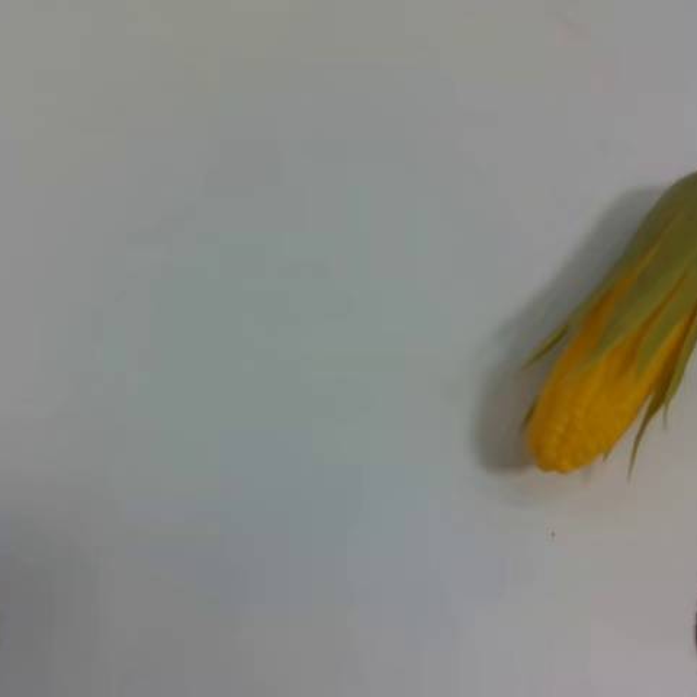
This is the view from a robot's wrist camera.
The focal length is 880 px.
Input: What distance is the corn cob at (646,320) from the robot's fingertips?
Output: Around 295 mm to the corn cob at (646,320).
